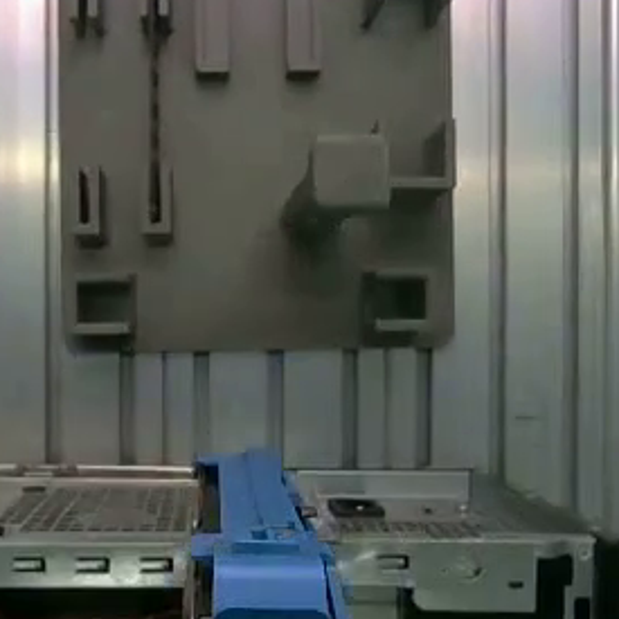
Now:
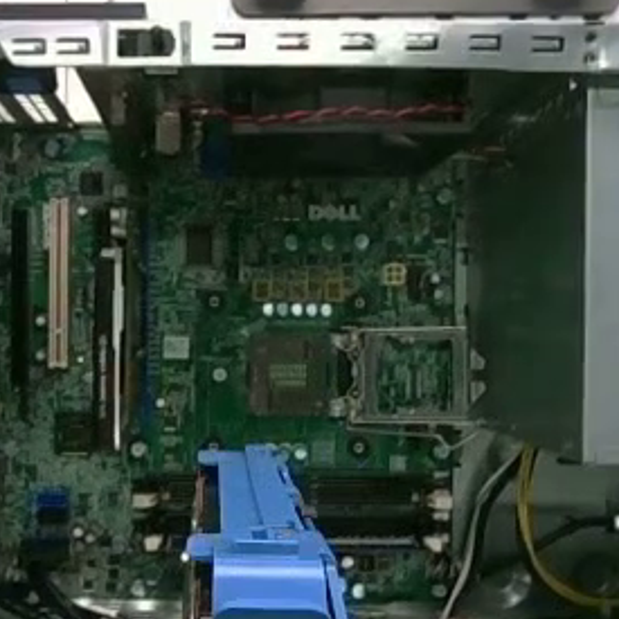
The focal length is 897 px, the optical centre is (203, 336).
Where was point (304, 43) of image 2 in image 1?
[41, 567]
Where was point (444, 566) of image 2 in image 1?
out of view
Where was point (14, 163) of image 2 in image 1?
out of view
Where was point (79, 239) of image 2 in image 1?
out of view
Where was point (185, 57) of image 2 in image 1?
out of view
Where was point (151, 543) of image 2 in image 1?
out of view
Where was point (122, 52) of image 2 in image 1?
out of view
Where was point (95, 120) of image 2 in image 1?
out of view
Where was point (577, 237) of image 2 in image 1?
out of view
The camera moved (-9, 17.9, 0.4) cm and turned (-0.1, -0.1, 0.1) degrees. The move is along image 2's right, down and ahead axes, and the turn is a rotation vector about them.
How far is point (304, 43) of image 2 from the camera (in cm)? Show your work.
In image 1: (41, 567)
Lens distortion: small
With the camera's turn undone = (41, 567) rotated by (0.1, 0.1, -0.1) degrees = (43, 566)
Parallax in y = 566 - 43 = 523 px
Pixels from centre = 566 - 336 = 230 px
Depth = (focal length × move down - pixels from centre × move ahead) / parallax = (897 × 17.9 - 230 × 0.4) / 523 = (16056.3 - 92) / 523 = 15964.3 / 523 = 30.5 cm
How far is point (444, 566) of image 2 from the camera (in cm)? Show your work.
In image 1: out of view, so can't triangulate
Estimated depth ≈ 45.7 cm
